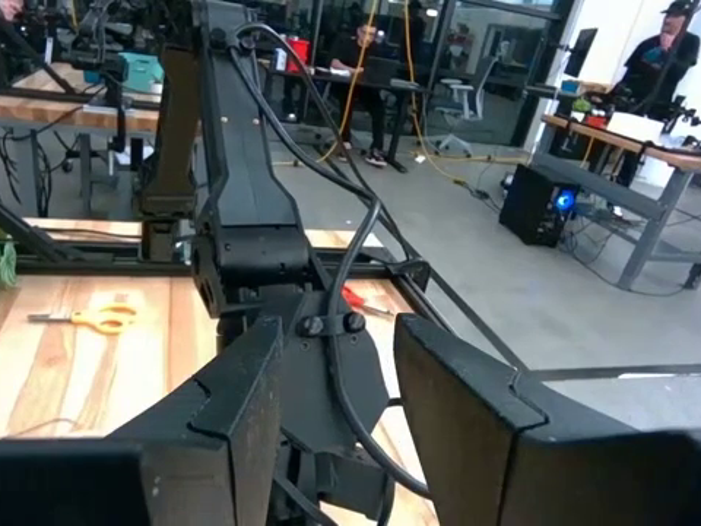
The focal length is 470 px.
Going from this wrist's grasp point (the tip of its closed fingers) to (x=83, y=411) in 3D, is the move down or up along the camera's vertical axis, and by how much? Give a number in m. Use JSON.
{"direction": "down", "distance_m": 0.124}

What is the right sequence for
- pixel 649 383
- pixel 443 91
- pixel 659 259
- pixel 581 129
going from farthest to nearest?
pixel 443 91
pixel 581 129
pixel 659 259
pixel 649 383

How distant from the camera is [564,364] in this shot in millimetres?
2276

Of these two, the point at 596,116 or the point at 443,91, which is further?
the point at 443,91

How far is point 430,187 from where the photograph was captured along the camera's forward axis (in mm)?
4451

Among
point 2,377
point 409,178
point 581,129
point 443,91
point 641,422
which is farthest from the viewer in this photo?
point 443,91

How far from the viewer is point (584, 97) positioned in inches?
143.67

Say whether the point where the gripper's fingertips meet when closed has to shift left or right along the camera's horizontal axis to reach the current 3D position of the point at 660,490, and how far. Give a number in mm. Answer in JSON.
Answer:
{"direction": "right", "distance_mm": 28}

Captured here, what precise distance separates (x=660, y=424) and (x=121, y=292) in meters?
2.165

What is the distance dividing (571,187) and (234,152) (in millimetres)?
3578

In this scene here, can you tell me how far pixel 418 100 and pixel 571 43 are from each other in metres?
1.464

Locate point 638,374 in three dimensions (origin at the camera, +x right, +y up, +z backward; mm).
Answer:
(1313, -512, -2313)

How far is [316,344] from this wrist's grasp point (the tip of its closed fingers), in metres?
0.123

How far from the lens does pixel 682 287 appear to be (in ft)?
11.171

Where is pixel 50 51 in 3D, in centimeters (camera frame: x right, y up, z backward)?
(-105.4, 74.3, -156.0)

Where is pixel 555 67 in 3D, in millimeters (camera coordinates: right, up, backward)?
(2123, 2034, -5164)

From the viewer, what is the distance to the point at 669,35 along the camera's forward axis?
3361 millimetres

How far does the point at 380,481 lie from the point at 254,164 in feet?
0.732

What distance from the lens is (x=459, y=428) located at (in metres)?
0.083

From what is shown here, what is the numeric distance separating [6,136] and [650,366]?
9.410 feet

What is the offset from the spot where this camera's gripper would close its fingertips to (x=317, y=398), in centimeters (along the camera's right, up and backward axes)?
(-1.5, -4.6, -11.5)

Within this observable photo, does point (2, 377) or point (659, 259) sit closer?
point (2, 377)

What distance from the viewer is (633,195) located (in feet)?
10.645

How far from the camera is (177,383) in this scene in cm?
49.2

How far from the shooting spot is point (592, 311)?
2824 mm

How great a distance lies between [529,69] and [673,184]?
2892 millimetres

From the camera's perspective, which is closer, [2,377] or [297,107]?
[2,377]
